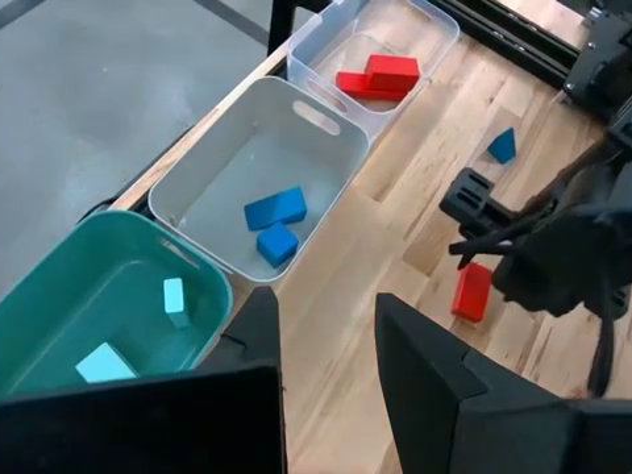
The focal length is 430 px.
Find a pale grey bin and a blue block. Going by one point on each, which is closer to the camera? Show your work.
Pale grey bin: at (282, 144), depth ≈ 49.7 cm
Blue block: at (282, 208), depth ≈ 45.1 cm
Depths: 45.1 < 49.7
Closer: blue block
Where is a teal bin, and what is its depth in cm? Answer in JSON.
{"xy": [86, 302], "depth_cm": 39.5}
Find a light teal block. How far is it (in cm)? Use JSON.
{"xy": [103, 368], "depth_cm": 34.9}
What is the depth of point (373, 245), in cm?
47.4
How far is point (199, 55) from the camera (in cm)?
162.7
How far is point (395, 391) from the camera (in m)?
0.087
